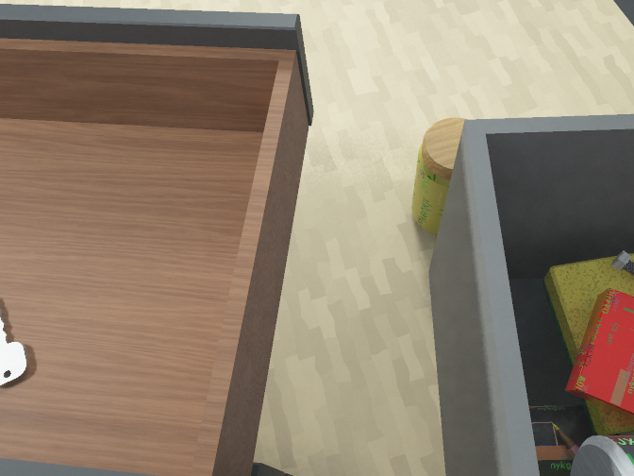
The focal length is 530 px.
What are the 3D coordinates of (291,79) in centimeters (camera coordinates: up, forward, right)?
(8.4, 28.2, -1.3)

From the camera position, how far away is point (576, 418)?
338 millimetres

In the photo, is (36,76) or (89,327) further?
(36,76)

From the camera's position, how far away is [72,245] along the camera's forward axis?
1.040ft

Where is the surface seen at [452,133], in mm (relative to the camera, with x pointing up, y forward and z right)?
(86, 429, 112)

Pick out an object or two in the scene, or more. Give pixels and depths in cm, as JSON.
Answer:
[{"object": "key", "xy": [4, 353], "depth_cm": 28.7}]

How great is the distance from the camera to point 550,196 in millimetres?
351

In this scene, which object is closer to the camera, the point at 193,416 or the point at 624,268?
the point at 193,416

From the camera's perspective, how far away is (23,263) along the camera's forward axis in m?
0.31

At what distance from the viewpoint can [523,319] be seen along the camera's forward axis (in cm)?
46.1

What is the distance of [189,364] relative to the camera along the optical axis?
10.92 inches

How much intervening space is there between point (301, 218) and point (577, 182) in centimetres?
27.2

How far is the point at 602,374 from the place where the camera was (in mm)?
297

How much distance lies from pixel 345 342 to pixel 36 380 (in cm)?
25.6

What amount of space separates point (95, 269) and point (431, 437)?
0.949 feet

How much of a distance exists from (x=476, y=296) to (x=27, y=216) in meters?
0.27

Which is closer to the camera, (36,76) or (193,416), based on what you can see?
(193,416)

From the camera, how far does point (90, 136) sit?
35.4cm
